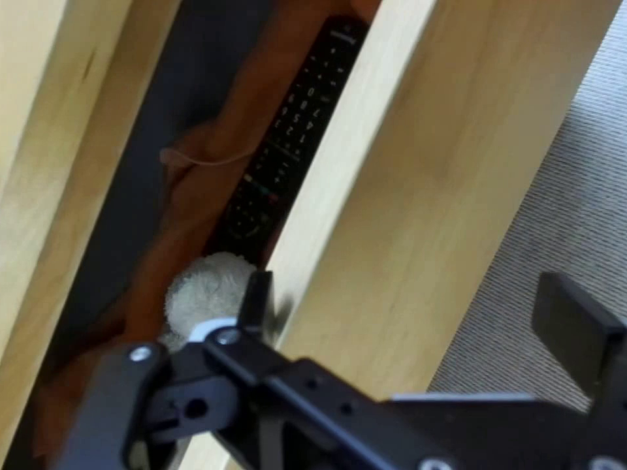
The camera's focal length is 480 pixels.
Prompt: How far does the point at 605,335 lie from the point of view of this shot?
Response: about 12.4 cm

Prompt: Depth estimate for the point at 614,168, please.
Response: about 76.1 cm

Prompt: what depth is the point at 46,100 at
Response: about 17.9 cm

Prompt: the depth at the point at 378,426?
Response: about 7.7 cm

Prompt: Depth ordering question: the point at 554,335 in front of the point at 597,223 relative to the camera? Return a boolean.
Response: true

